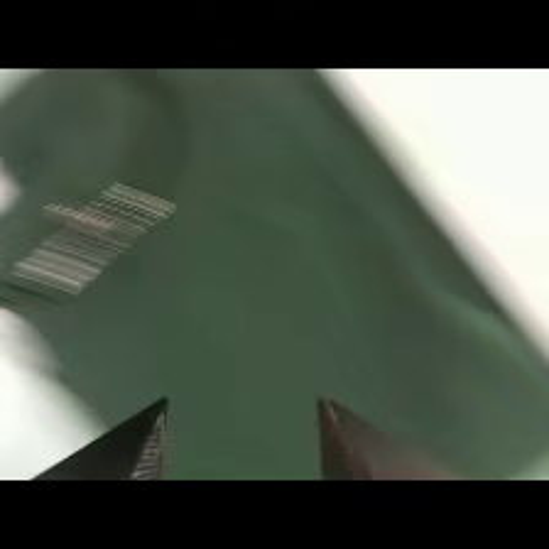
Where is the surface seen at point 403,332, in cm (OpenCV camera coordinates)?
(8.1, 1.3, 27.6)

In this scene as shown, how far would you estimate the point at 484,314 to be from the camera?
0.883ft

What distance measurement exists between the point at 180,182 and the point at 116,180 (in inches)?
1.33

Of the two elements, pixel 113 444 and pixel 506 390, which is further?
pixel 506 390

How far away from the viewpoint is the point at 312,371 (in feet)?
0.936

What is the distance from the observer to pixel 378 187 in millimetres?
269

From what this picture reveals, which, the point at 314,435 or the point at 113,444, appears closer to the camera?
the point at 113,444

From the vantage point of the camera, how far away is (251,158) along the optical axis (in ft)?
0.909

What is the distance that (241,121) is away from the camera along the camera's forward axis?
10.85 inches

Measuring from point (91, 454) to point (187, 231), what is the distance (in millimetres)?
162

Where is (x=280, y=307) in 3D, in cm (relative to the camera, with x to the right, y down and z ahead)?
(2.1, 0.1, 28.4)

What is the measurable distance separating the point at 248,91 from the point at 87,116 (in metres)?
0.084

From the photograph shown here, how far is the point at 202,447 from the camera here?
0.300 meters

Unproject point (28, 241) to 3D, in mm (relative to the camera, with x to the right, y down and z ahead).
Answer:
(-113, -34, 301)

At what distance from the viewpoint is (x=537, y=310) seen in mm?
264

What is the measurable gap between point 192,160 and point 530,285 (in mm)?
172

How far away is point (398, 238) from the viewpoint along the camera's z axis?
0.271 m

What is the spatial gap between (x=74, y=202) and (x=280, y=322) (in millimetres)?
124

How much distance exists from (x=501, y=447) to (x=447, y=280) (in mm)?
86

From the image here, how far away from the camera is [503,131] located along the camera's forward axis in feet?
0.849
